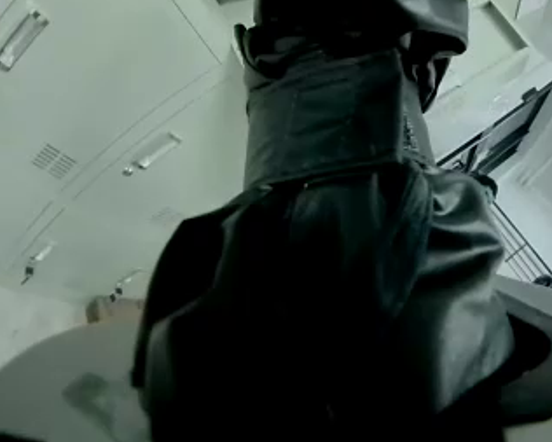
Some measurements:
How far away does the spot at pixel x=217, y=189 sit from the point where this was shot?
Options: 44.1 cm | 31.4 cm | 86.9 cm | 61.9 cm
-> 61.9 cm
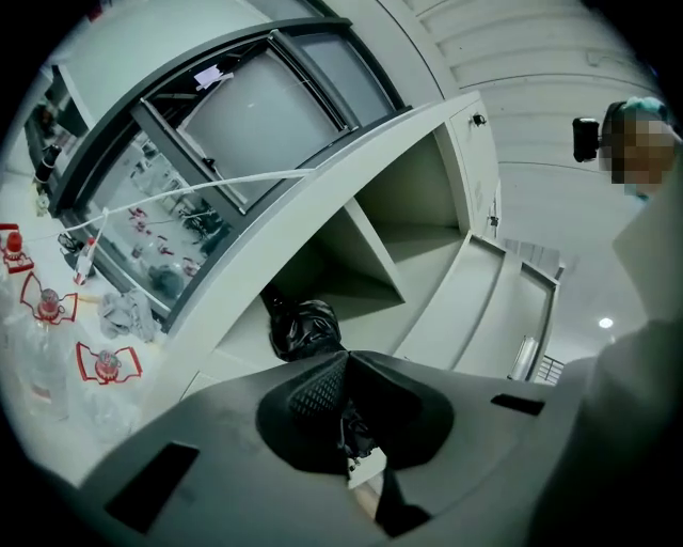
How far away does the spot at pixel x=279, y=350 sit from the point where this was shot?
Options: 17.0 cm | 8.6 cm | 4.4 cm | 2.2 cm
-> 17.0 cm
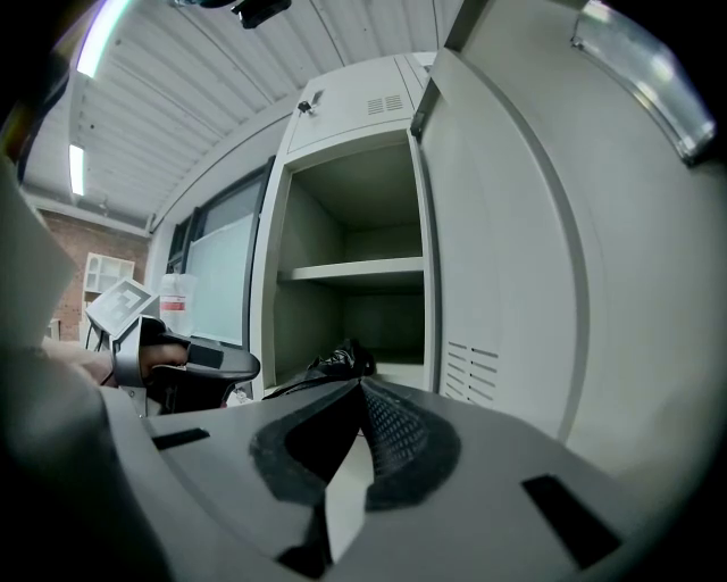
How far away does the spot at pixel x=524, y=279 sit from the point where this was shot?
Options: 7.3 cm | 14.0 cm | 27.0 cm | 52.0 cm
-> 7.3 cm
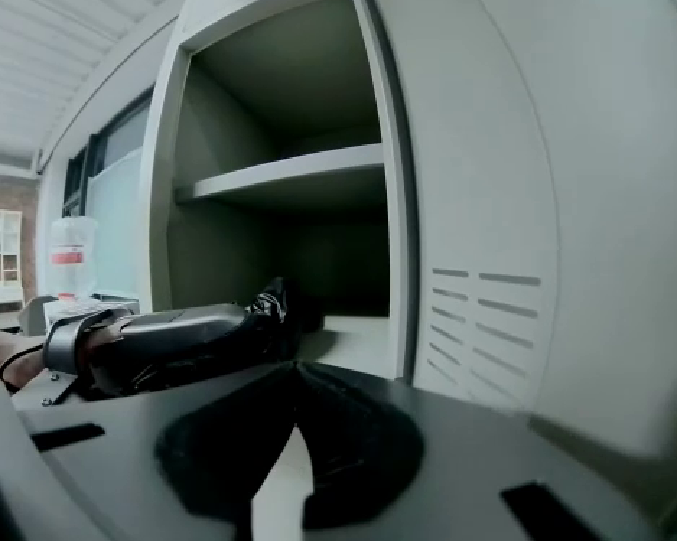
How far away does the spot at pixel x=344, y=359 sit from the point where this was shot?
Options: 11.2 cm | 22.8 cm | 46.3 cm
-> 22.8 cm
